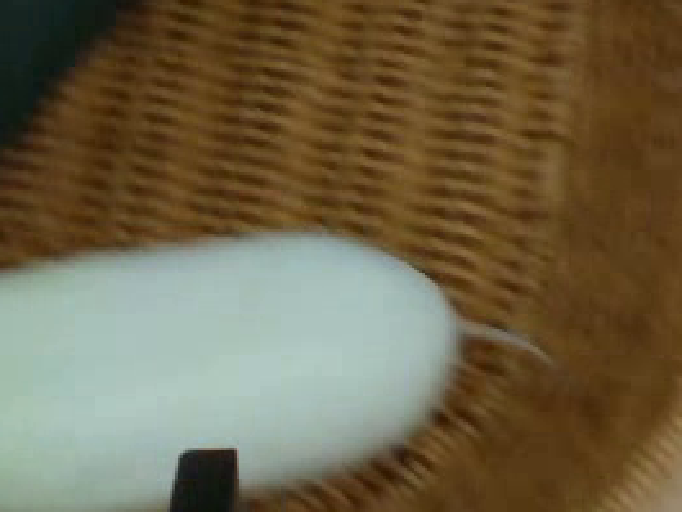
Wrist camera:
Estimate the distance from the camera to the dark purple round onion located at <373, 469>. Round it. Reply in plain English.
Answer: I can't find the dark purple round onion in this picture.
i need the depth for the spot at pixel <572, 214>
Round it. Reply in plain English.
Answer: The camera sees the spot at pixel <572, 214> at a depth of 39 cm.
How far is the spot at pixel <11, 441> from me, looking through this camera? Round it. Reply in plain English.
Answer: The spot at pixel <11, 441> is at a depth of 32 cm.
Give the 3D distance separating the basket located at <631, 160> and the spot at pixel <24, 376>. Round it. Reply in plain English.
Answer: The Euclidean distance from the basket located at <631, 160> to the spot at pixel <24, 376> measures 16 cm.
